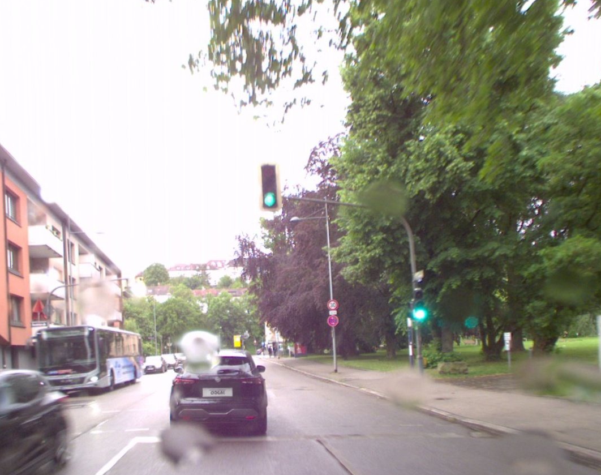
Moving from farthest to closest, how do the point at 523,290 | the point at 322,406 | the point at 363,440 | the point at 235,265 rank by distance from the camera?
the point at 235,265 → the point at 523,290 → the point at 322,406 → the point at 363,440

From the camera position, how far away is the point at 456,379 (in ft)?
69.0

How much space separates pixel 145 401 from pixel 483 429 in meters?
10.3

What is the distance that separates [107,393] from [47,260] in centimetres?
1587

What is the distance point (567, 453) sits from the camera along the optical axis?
26.4 feet

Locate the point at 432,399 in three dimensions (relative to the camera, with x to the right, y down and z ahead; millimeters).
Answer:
(3521, 4368, 15002)

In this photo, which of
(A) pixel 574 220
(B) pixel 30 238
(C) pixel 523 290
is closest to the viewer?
(A) pixel 574 220

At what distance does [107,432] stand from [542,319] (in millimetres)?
19927

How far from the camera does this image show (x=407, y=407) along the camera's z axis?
13.9 m

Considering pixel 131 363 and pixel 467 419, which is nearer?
pixel 467 419

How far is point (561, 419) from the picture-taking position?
10.3 m

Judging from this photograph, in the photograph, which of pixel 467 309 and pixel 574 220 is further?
pixel 467 309

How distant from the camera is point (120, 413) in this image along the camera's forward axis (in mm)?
13185

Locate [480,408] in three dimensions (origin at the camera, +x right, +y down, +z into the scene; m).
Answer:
(4.04, 3.86, 12.66)

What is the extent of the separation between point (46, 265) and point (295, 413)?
2714 cm

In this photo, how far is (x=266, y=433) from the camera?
382 inches

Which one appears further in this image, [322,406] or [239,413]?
[322,406]

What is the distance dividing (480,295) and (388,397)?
11.2 meters

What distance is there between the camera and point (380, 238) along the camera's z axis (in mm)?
25198

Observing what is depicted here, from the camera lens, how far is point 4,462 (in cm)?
496

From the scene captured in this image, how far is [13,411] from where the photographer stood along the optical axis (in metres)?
5.53

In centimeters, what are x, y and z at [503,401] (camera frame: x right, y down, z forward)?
(488, 397, 1367)

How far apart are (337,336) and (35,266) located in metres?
24.2
